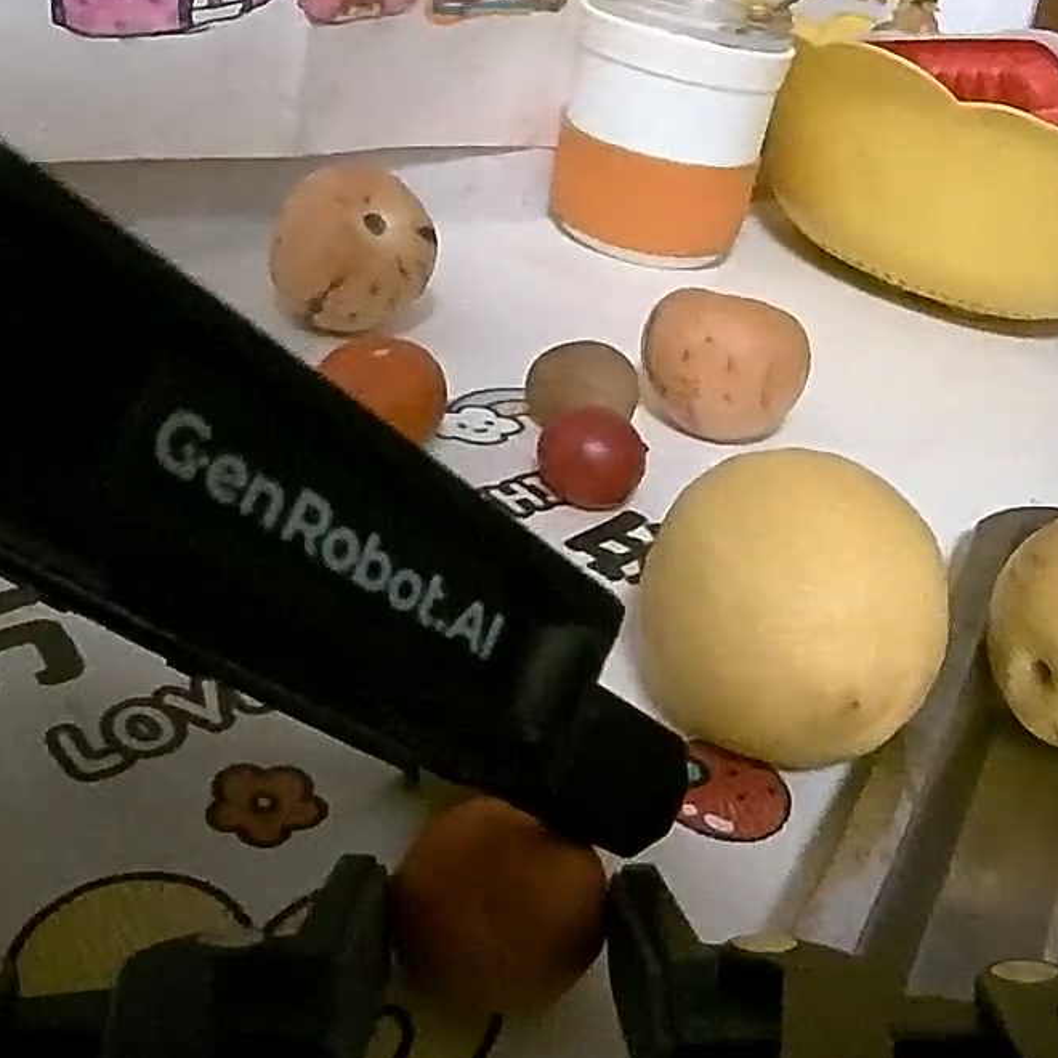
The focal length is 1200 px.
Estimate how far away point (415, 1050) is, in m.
0.16
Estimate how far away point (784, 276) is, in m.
0.47
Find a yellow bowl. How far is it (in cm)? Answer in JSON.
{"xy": [986, 209], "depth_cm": 41.8}
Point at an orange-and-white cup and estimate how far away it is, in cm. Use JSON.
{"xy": [675, 77], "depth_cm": 40.1}
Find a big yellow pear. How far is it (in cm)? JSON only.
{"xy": [791, 598], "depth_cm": 19.4}
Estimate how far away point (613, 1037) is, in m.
0.16
